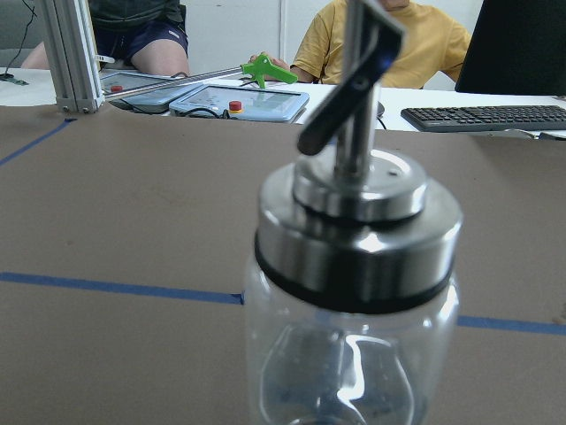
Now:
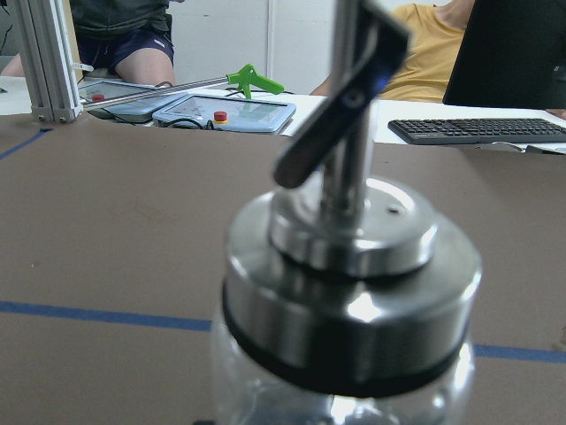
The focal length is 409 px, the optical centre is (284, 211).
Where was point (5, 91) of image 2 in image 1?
[27, 83]
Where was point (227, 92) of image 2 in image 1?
[241, 82]
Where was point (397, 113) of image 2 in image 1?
[410, 102]
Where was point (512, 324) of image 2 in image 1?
[515, 299]
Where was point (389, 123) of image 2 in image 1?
[402, 111]
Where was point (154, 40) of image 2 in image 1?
[168, 31]
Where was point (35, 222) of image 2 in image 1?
[66, 206]
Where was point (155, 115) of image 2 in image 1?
[171, 105]
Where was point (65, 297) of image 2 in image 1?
[97, 272]
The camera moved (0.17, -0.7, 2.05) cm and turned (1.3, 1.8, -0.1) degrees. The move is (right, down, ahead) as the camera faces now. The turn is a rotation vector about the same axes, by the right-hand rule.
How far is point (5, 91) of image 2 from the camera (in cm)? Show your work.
Same point in image 1: (27, 83)
Lens distortion: small
Without the rotation = (27, 83) rotated by (-1.3, -1.8, 0.1) degrees = (11, 90)
Disparity in x = 11 - 5 = 6 px, too small to triangulate
Depth by eye: about 118.2 cm
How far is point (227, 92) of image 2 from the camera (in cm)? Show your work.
Same point in image 1: (241, 82)
Lens distortion: small
Without the rotation = (241, 82) rotated by (-1.3, -1.8, 0.1) degrees = (229, 92)
Disparity in x = 229 - 227 = 2 px, too small to triangulate
Depth by eye: about 115.1 cm
